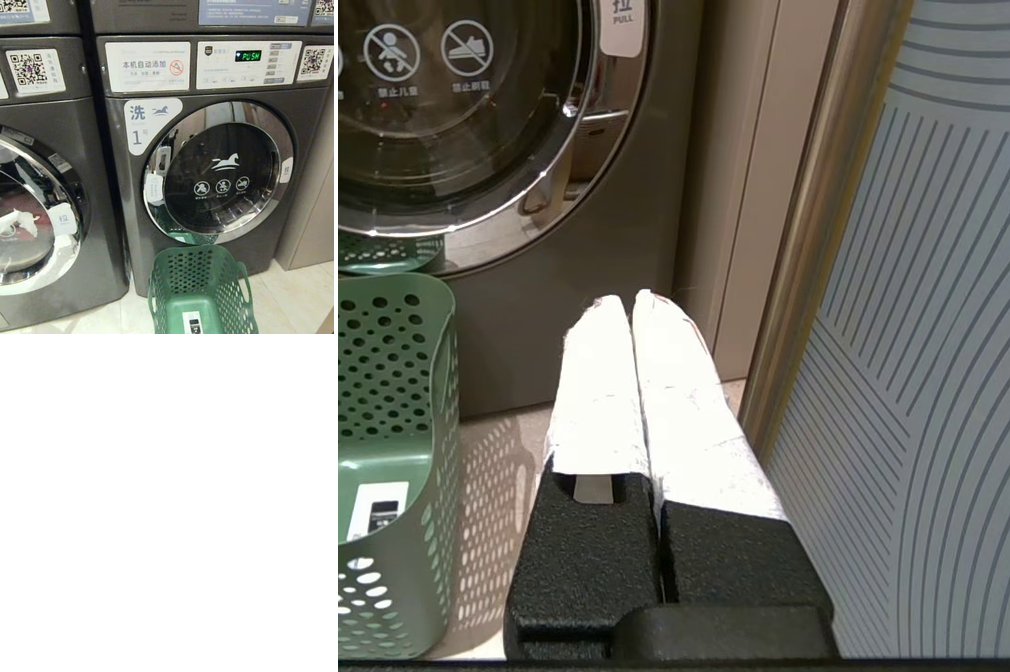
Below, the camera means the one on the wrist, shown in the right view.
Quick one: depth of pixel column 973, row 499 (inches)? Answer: 14.7 in
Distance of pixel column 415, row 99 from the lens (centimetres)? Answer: 59.1 cm
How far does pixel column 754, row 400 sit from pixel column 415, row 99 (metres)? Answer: 0.457 m
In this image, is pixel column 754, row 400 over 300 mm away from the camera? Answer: yes
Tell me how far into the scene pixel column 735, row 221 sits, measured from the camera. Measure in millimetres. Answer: 821 mm
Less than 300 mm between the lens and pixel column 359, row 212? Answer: no
